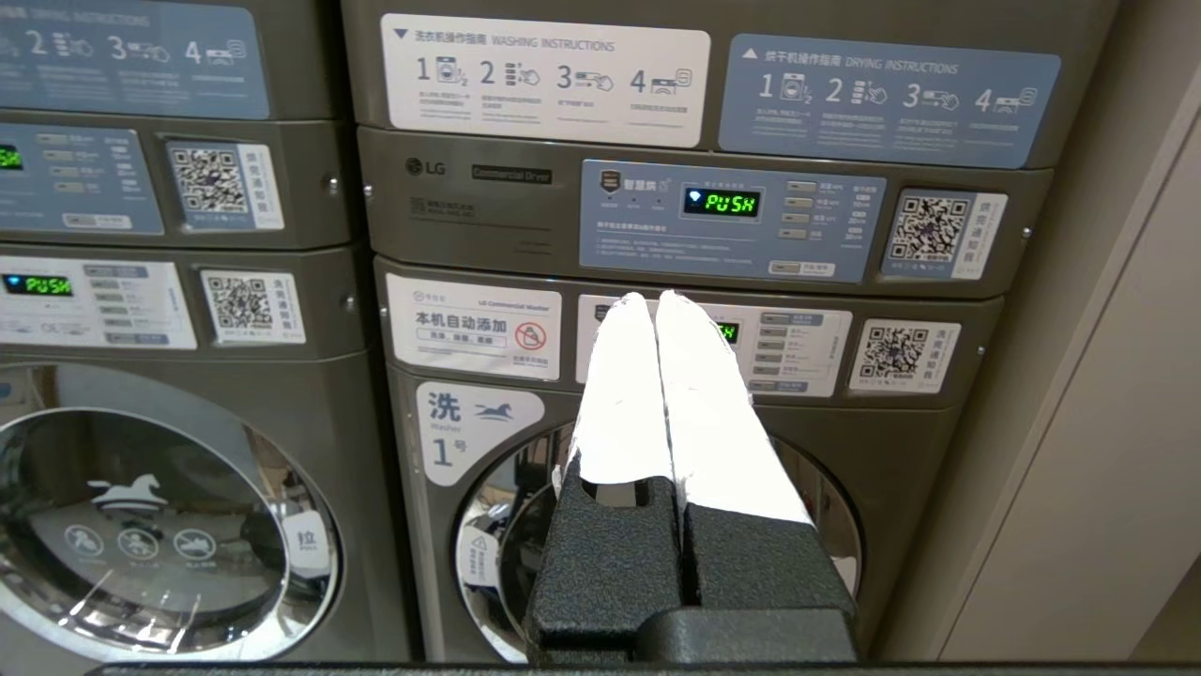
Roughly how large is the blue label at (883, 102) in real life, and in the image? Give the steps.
True size ≈ 28.4 cm
Opposite edges: (725, 91), (1042, 113)
Size in the image = √((1042 − 725)² + (113 − 91)²) = 318 px
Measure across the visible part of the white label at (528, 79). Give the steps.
True size ≈ 28.1 cm
Opposite edges: (386, 71), (704, 89)
Size in the image = √((704 − 386)² + (89 − 71)²) = 319 px
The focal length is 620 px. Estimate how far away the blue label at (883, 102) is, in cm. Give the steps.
Distance from the camera = focal length × true size ÷ size in the image = 620 × 28.4 ÷ 318 = 55.4 cm
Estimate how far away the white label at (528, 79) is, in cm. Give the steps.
Distance from the camera = focal length × true size ÷ size in the image = 620 × 28.1 ÷ 319 = 54.6 cm
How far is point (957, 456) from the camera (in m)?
0.786
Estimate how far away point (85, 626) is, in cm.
89.7
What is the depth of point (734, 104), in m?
0.530
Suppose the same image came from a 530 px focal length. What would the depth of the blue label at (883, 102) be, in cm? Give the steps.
Distance from the camera = focal length × true size ÷ size in the image = 530 × 28.4 ÷ 318 = 47.3 cm
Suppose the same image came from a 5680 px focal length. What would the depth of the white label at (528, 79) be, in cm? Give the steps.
Distance from the camera = focal length × true size ÷ size in the image = 5680 × 28.1 ÷ 319 = 500.3 cm
